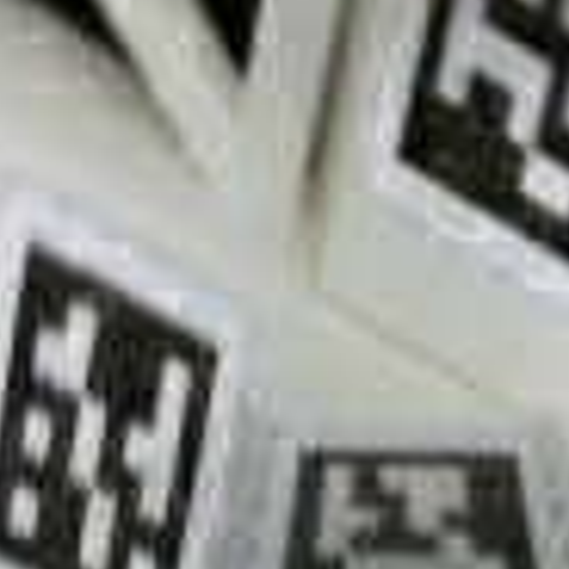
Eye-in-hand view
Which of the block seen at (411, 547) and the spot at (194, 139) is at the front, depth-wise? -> The block seen at (411, 547) is nearer the lens.
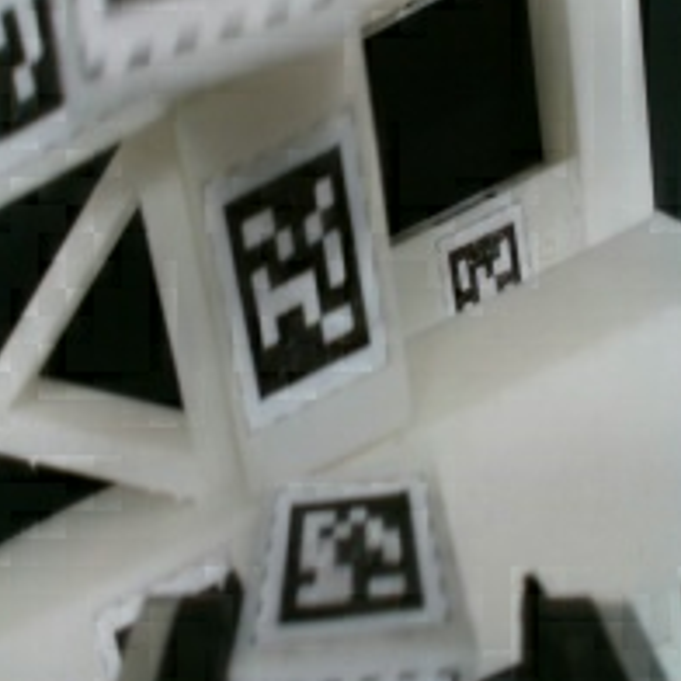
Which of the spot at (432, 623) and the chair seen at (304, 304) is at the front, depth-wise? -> The spot at (432, 623) is nearer the lens.
